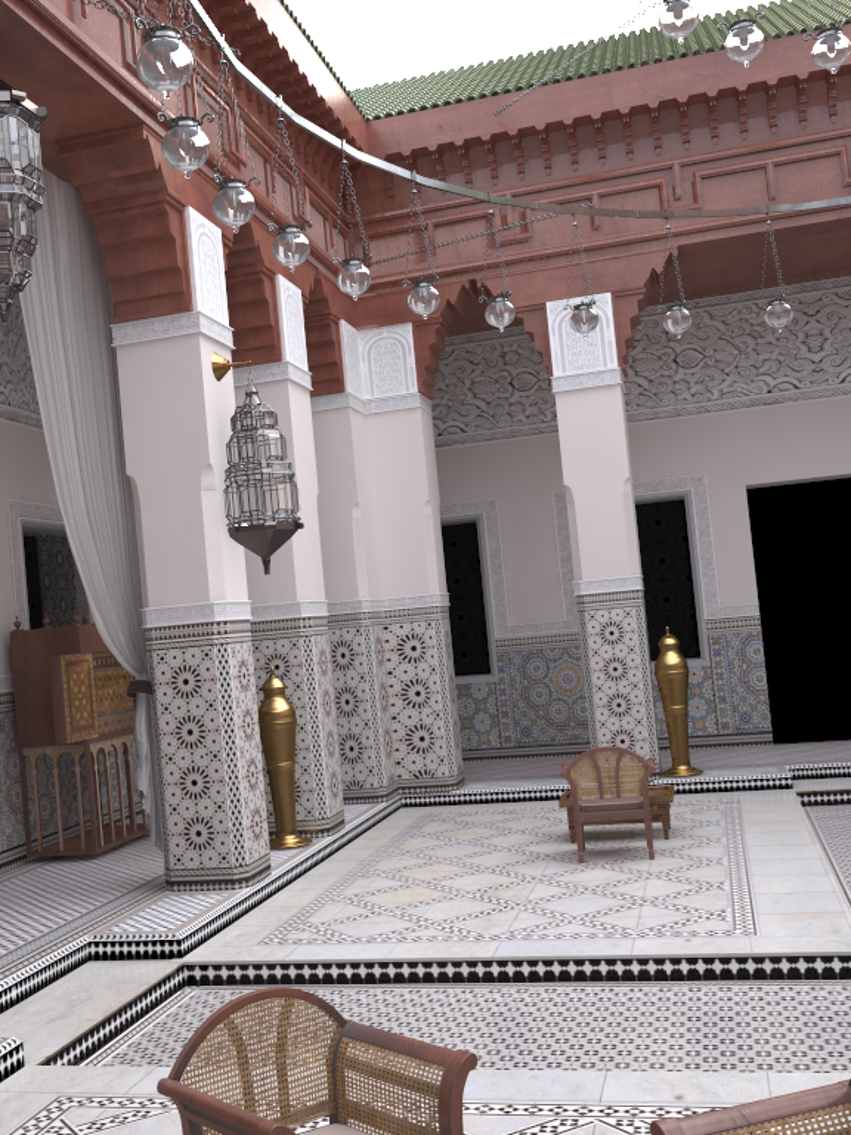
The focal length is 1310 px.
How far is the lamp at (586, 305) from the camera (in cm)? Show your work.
Edge pixels: (571, 215), (597, 328)
Physical span: about 32.2 cm
Span in the image = sqrt((597 - 571)^2 + (328 - 215)^2) = 116 px
Depth = focal length * physical span / span in the image = 1310 * 32.2 / 116 = 363.6 cm
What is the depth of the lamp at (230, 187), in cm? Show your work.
Edge pixels: (223, 48), (216, 219)
Physical span: about 31.5 cm
Span in the image = sqrt((223 - 216)^2 + (219 - 48)^2) = 171 px
Depth = focal length * physical span / span in the image = 1310 * 31.5 / 171 = 241.3 cm
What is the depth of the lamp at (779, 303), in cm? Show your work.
Edge pixels: (766, 209), (774, 330)
Physical span: about 35.0 cm
Span in the image = sqrt((774 - 766)^2 + (330 - 209)^2) = 121 px
Depth = focal length * physical span / span in the image = 1310 * 35.0 / 121 = 378.9 cm
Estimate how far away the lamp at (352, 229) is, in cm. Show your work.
Edge pixels: (343, 143), (342, 291)
Physical span: about 33.8 cm
Span in the image = sqrt((343 - 342)^2 + (291 - 143)^2) = 148 px
Depth = focal length * physical span / span in the image = 1310 * 33.8 / 148 = 299.2 cm
